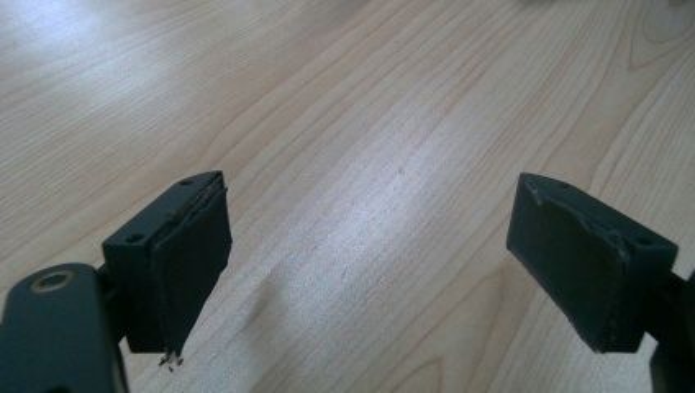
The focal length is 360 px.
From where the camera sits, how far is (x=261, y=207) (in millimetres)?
143

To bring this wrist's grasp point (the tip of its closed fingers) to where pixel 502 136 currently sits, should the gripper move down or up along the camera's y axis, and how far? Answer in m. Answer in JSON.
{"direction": "up", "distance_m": 0.029}

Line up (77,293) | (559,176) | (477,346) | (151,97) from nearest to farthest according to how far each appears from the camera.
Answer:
(77,293), (477,346), (559,176), (151,97)

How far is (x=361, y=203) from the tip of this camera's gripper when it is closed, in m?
0.032

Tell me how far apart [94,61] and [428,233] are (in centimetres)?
19.0

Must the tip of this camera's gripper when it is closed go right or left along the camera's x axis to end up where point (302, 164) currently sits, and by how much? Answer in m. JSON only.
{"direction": "left", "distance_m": 0.029}

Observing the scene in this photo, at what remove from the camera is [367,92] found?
174 millimetres

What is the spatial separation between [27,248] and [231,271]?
8.0 cm

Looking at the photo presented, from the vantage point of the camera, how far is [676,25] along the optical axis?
0.201 m

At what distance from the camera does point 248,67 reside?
0.182m

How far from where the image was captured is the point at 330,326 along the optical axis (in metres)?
0.120

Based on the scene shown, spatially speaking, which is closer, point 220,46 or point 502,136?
point 502,136

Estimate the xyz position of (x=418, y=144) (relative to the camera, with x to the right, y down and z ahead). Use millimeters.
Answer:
(32, -23, 158)

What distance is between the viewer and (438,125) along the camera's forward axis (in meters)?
0.164

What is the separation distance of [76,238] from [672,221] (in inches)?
9.17

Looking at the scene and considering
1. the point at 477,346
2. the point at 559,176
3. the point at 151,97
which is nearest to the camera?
the point at 477,346

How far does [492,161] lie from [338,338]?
0.098 metres

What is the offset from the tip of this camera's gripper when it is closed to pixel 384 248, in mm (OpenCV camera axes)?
(4, 17, 23)

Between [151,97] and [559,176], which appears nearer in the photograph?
[559,176]

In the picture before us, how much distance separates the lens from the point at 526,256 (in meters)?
0.094

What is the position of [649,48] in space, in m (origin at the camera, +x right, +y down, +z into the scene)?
(0.164, -0.080, 0.191)

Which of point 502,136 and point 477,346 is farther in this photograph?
point 502,136

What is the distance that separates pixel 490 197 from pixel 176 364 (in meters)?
0.130

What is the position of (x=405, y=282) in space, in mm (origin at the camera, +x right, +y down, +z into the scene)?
(21, 31, 128)

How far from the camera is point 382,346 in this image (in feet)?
0.385

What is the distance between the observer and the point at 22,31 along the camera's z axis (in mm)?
196

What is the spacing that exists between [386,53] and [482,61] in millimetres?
51
